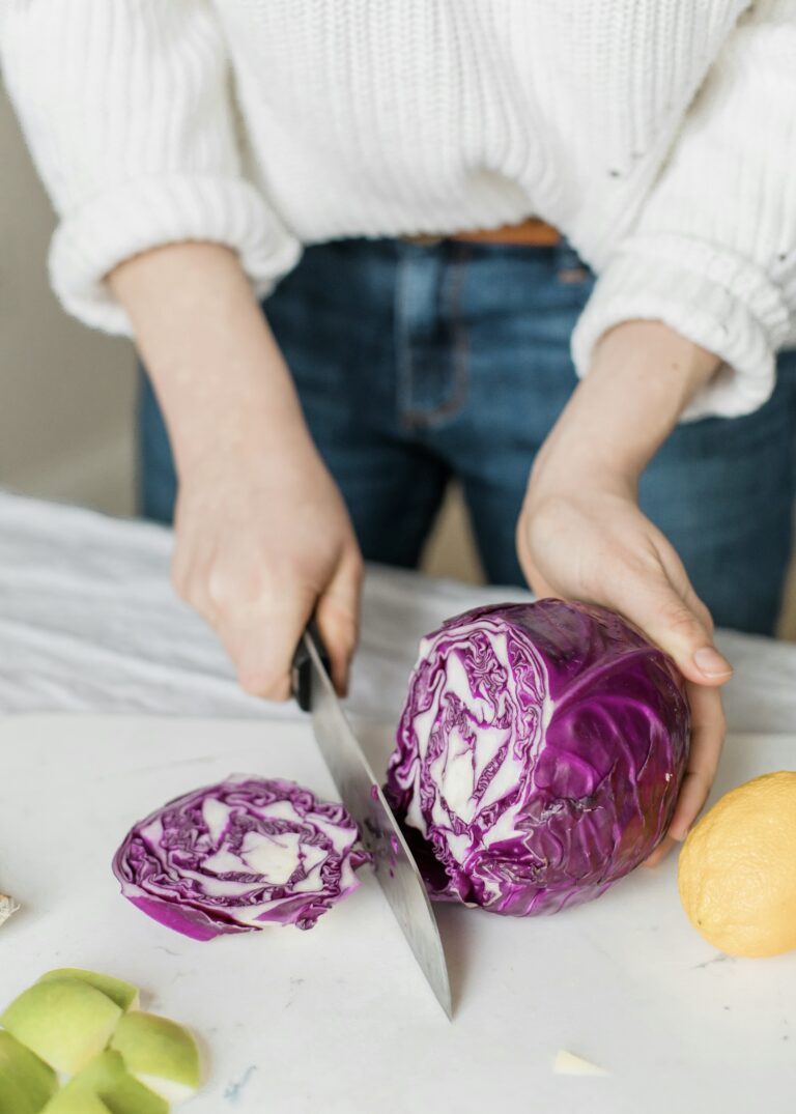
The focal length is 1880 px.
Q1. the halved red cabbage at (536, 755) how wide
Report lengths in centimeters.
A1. 14.0 centimeters

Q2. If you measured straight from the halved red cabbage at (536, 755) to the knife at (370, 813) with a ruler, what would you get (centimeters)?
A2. 10.1 centimeters

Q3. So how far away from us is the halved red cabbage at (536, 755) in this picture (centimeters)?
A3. 79.9 centimeters

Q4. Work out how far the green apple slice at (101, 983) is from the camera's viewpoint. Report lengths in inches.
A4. 31.0 inches

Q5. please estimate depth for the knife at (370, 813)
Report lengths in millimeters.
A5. 862 millimeters

